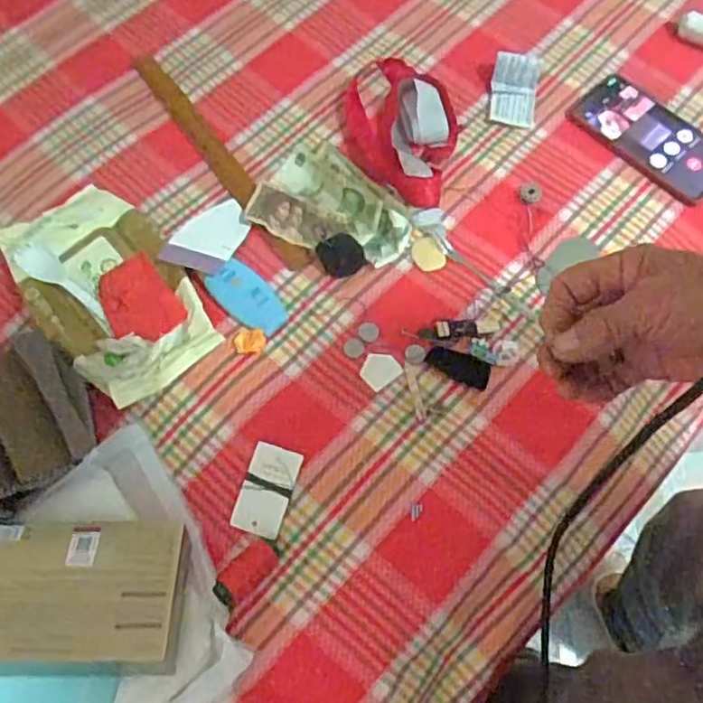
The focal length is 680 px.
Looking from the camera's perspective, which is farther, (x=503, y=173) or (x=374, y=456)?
(x=503, y=173)

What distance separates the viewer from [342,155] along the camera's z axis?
0.688m

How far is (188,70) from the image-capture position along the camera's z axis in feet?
2.476

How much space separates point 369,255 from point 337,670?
0.359m

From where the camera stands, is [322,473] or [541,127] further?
[541,127]

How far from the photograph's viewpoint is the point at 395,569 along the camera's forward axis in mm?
532

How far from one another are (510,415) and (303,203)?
0.935ft

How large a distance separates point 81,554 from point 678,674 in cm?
39.7

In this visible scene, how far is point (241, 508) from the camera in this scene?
558 mm

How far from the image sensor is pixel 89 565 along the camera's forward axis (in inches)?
19.66

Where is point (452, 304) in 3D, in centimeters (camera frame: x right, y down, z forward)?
(9.4, -4.4, 63.7)

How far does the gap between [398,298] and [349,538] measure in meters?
0.223

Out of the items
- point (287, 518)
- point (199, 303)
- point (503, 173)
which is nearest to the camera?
point (287, 518)

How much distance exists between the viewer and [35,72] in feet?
2.498

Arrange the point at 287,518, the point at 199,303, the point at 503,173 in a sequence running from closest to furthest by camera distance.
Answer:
the point at 287,518, the point at 199,303, the point at 503,173

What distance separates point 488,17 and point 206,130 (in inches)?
14.66

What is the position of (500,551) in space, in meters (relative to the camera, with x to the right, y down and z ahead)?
(0.120, 0.162, 0.550)

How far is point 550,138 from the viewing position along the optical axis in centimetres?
70.5

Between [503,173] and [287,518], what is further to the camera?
[503,173]

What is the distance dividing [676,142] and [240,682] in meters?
0.652

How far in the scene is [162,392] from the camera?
1.956 ft

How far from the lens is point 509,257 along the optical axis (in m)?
0.666

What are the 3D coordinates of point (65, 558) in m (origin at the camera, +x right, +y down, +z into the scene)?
(-0.210, 0.152, 0.498)
